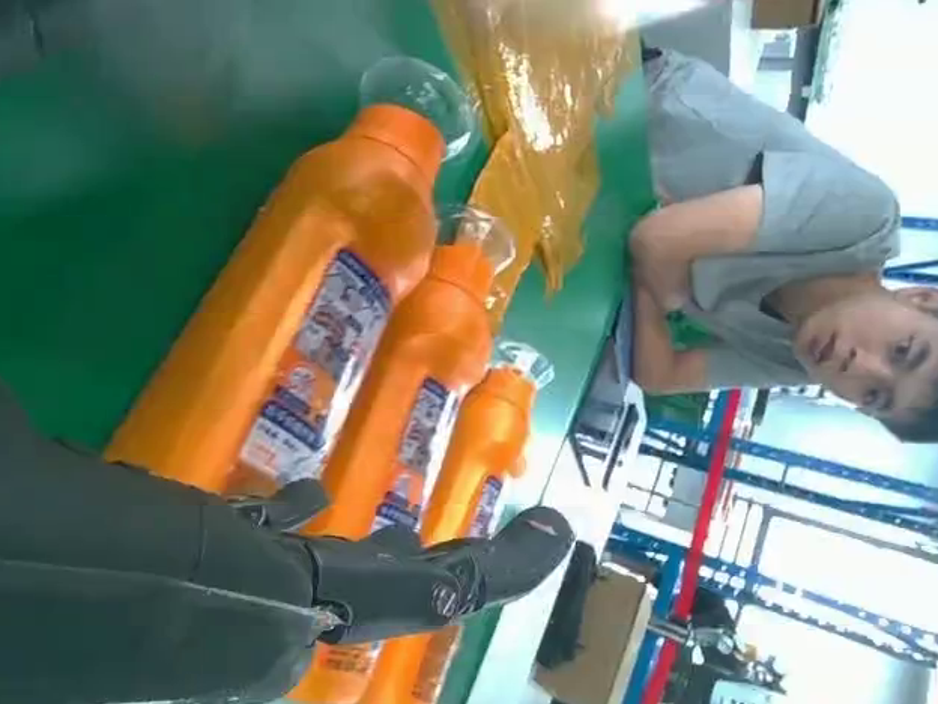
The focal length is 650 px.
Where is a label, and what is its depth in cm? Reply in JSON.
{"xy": [302, 412], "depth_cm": 25.9}
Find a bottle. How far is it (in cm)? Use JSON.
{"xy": [436, 345], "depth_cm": 37.0}
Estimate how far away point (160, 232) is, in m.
0.27
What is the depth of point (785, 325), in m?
0.92
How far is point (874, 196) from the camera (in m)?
0.82
